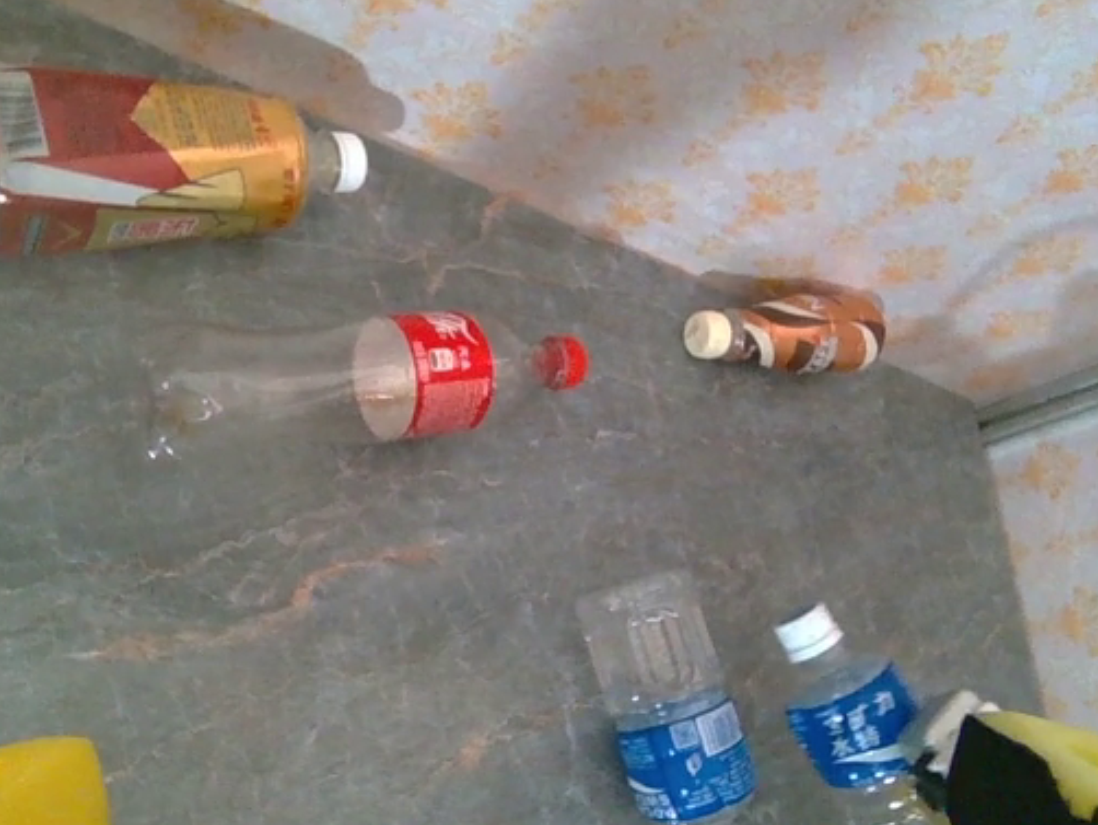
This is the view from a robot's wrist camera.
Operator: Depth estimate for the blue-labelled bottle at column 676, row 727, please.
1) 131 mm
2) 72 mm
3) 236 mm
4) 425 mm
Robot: 4) 425 mm
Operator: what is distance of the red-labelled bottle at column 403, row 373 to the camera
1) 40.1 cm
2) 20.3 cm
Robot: 1) 40.1 cm
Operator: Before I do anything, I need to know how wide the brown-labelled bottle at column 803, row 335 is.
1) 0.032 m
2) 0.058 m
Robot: 2) 0.058 m
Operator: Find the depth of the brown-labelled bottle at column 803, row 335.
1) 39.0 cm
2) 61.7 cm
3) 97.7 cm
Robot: 2) 61.7 cm
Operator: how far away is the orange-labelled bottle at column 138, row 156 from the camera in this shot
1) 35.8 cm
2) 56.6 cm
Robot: 1) 35.8 cm
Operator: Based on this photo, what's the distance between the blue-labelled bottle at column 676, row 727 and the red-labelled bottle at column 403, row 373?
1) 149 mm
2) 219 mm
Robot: 2) 219 mm
